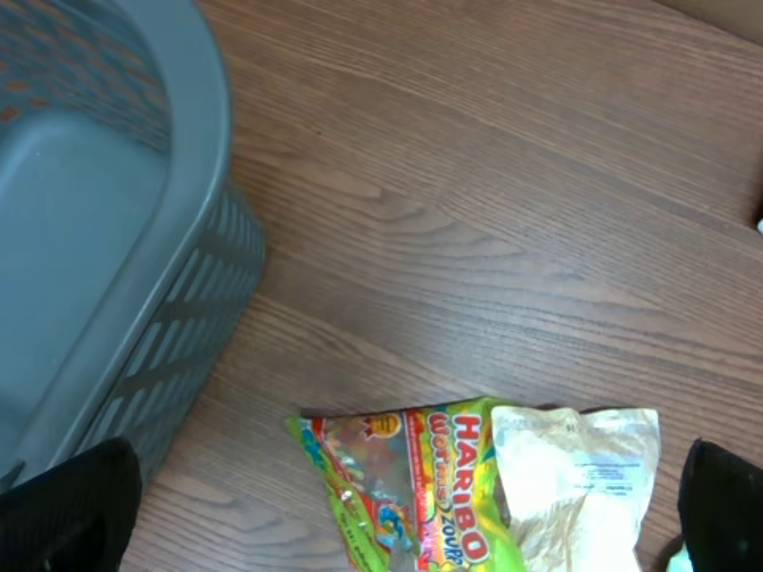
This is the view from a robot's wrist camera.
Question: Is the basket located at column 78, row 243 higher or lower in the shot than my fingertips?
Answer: higher

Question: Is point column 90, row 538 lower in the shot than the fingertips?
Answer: yes

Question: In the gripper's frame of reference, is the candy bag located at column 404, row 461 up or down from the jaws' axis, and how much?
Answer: down by 8.6 inches

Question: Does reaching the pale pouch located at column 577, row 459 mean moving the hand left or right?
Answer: right

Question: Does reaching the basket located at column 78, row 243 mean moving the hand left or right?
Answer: left

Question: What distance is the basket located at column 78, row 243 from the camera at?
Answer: 16.7 inches

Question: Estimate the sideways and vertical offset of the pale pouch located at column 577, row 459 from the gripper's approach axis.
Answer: right by 5.0 inches, then down by 8.3 inches

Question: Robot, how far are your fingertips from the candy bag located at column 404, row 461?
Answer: 12.3 inches

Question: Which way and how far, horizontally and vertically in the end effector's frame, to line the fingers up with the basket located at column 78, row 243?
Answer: left by 10.7 inches, then down by 3.2 inches

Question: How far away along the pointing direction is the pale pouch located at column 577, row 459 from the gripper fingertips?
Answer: 8.5 inches

